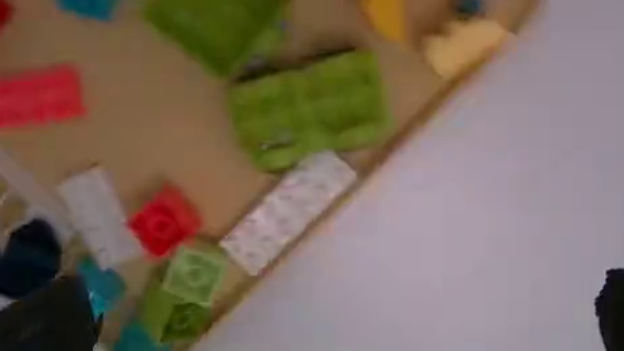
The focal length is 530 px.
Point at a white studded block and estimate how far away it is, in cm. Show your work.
Pixel: (88, 192)
Endpoints: (78, 173), (119, 263)
Size in pixels = sqrt((119 - 78)^2 + (263 - 173)^2) = 99 px
Physical size: about 6.4 cm
Distance = focal length * physical size / size in pixels = 530 * 6.4 / 99 = 34.3 cm
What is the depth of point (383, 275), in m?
0.36
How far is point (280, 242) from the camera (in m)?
0.34
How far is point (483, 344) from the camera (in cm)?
36.5
